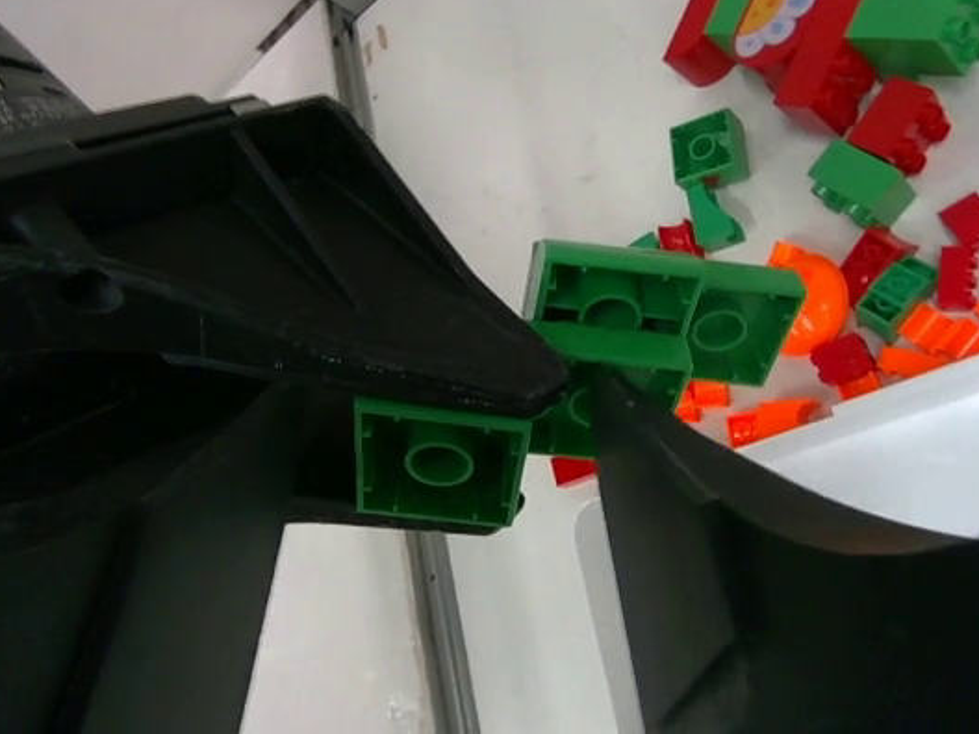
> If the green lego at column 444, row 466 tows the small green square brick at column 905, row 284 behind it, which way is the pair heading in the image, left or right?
left
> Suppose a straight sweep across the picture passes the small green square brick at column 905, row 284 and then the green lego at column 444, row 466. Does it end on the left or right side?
left
